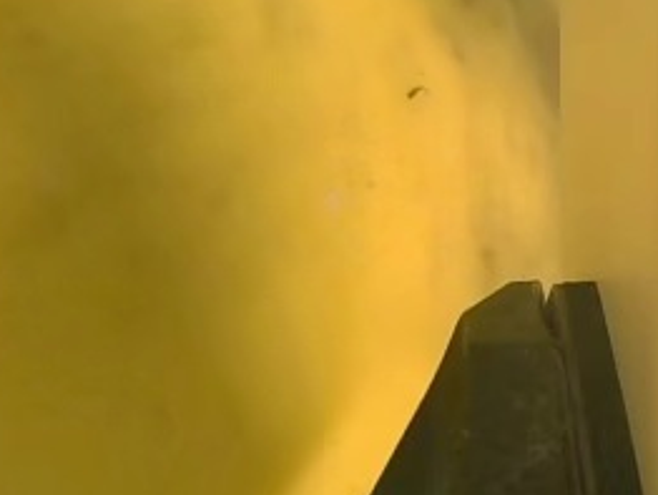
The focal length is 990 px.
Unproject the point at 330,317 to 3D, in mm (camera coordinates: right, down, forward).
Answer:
(0, 11, 164)

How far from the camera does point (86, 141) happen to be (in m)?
0.128

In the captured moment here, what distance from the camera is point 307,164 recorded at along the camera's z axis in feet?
0.545

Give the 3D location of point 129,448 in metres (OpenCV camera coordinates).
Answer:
(-0.024, 0.024, 0.124)

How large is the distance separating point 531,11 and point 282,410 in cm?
15.5

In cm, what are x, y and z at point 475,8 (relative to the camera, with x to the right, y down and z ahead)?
(3.4, -5.7, 23.2)

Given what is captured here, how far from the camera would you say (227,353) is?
141 millimetres

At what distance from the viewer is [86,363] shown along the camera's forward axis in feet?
0.399

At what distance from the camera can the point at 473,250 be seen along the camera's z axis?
0.210m

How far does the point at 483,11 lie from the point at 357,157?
77mm

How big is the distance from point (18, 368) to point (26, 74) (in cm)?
3.4

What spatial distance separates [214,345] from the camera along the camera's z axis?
0.458 feet

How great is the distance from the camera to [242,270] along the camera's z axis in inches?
5.82

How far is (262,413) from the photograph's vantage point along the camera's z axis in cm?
14.5

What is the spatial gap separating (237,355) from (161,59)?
4.3 cm

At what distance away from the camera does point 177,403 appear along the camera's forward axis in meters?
0.132

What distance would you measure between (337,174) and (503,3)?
0.324 feet

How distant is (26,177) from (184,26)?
3.9 centimetres
